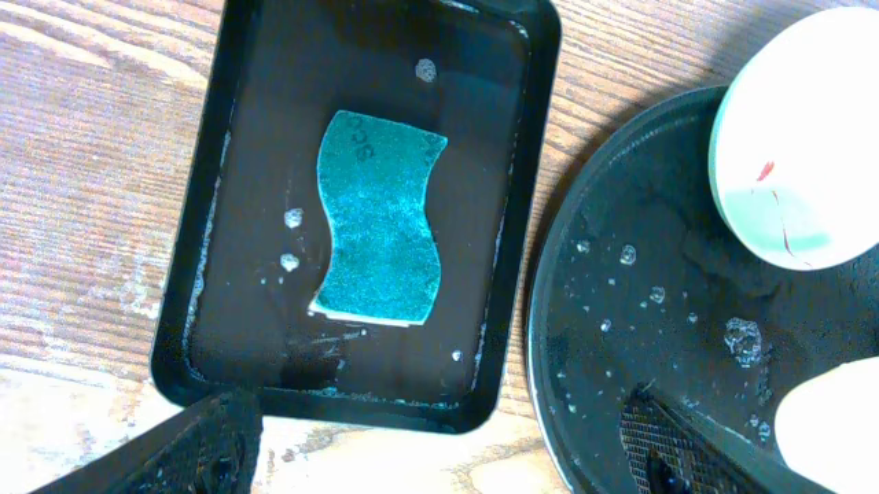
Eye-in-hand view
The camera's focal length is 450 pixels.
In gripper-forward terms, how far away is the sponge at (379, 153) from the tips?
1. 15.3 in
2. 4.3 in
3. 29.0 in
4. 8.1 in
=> 4.
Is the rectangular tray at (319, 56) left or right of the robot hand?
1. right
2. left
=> 2.
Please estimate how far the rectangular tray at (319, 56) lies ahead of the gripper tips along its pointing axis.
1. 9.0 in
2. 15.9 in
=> 1.
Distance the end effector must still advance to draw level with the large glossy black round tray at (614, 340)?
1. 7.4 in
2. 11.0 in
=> 1.
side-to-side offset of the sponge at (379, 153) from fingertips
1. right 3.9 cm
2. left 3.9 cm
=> 2.
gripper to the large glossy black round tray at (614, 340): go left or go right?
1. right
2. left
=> 1.
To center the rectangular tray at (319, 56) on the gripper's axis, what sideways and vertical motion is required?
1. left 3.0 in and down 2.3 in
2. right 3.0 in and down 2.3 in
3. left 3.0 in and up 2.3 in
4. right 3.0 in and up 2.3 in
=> 3.
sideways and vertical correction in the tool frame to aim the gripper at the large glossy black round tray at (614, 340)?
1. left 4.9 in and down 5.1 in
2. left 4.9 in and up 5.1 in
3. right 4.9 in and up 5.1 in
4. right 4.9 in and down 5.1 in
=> 4.
